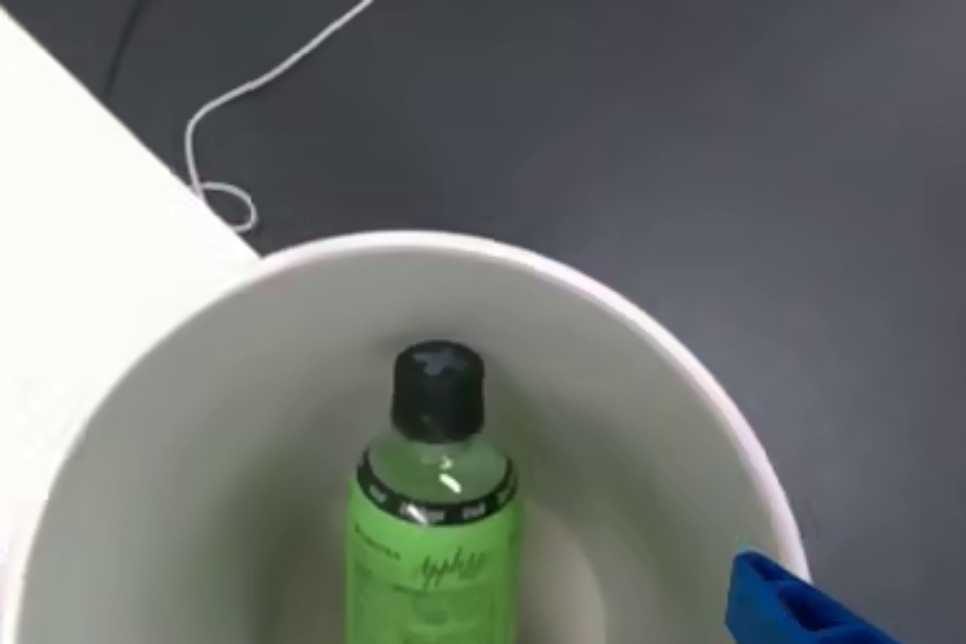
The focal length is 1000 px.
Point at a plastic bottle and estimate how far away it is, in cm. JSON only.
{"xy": [434, 526], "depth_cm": 32.8}
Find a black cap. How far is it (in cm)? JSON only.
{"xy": [429, 389], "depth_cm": 32.4}
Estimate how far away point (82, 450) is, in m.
0.283
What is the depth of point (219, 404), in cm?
33.5
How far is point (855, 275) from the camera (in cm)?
122.2
